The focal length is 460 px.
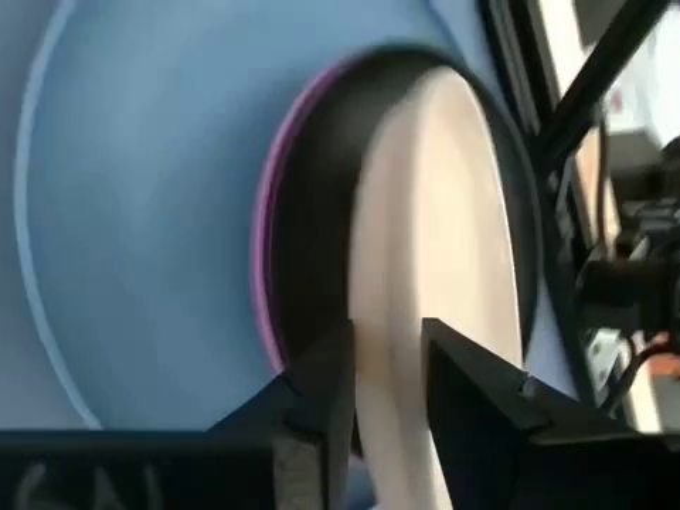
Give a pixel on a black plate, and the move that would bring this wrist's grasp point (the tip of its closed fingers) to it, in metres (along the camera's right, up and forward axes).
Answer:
(309, 213), offset (-0.021, 0.033, 0.048)

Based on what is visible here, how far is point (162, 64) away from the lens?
0.151 metres

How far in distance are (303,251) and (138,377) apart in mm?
66

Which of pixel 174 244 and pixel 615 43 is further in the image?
pixel 615 43

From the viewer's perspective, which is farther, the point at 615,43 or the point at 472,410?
the point at 615,43

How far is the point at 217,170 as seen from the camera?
16.5 centimetres

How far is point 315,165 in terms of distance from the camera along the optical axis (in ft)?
0.523

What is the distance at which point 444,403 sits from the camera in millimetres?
86

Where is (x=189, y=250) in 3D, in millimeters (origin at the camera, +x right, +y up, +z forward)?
(-52, 2, 157)

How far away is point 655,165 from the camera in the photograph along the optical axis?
2.473 m

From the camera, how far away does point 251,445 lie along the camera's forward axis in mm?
34

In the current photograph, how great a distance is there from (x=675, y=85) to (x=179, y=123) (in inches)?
79.61

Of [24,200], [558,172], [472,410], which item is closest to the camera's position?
[472,410]

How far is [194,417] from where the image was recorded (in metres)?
0.155

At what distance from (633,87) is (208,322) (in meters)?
2.032

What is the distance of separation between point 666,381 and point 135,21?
4187 millimetres

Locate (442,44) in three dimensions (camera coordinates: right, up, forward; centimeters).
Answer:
(5.8, 11.8, 25.6)

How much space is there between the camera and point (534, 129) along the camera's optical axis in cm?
32.3
